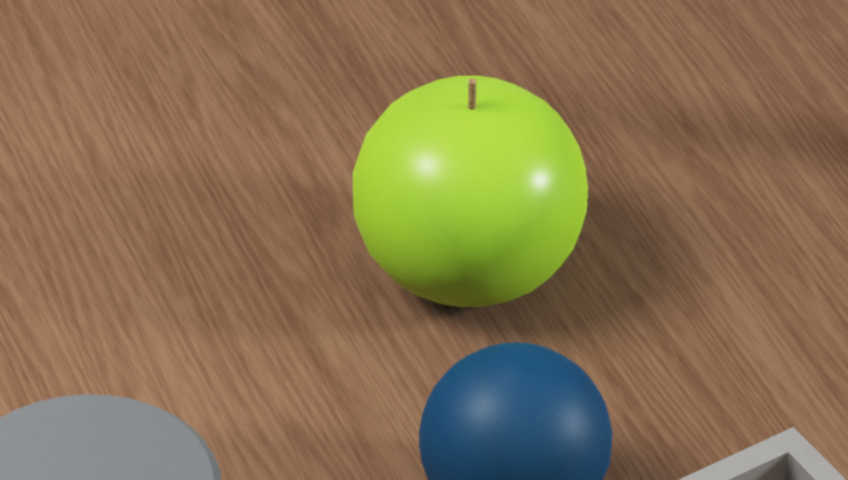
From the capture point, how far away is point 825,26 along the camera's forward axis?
3.474ft

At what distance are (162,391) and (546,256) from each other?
0.122 metres

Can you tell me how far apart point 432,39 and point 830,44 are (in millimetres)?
136

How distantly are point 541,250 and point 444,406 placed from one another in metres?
0.082

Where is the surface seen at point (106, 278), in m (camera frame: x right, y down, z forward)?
(-0.099, 0.012, 0.960)

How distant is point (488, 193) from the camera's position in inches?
35.68

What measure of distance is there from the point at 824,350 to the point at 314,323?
0.511 feet

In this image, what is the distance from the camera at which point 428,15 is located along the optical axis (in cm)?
106.1

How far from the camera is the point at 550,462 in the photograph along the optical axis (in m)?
0.845

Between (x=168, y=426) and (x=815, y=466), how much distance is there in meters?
0.168

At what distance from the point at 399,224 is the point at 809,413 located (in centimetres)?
13.4

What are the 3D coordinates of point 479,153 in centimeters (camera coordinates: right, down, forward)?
(1.6, -2.5, 90.9)

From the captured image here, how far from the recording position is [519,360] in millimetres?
855

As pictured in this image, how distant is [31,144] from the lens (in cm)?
100.8

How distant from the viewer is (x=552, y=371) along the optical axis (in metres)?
0.854

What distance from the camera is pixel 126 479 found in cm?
75.1

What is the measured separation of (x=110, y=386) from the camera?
0.924 meters

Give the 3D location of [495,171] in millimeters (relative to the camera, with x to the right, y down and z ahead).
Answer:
(21, -20, 907)
